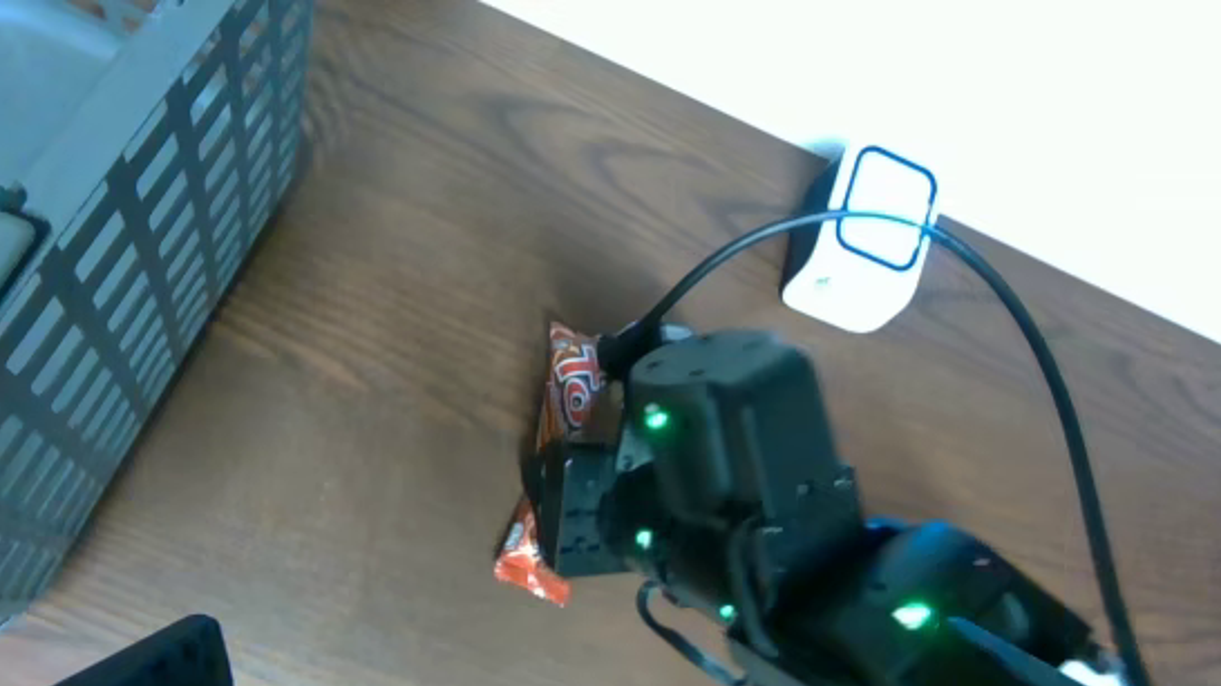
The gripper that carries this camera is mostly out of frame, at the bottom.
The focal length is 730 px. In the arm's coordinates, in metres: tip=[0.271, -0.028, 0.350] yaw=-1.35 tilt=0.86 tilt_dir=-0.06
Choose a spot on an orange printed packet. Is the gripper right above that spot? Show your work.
Orange printed packet: pixel (575, 378)
Spot straight below the gripper: (372, 666)
Gap right in the image ≈ 0.109 m
Gap up in the image ≈ 0.179 m
Image right, in the arm's axes = (cos(yaw), sin(yaw)) = (cos(-1.35), sin(-1.35)) = (0.219, -0.976)
Image up, in the arm's axes = (-sin(yaw), cos(yaw)) = (0.976, 0.219)
Move = gap right × image right + gap up × image up = 0.109 × (0.219, -0.976) + 0.179 × (0.976, 0.219) = (0.199, -0.067) m
Goal = tip + move = (0.271, -0.028) + (0.199, -0.067) = (0.470, -0.095) m
Distance to move = √(0.199² + (-0.067)²) = 0.210 m
Lined up (within 0.02 m)? 0.210 ≥ 0.02, so no
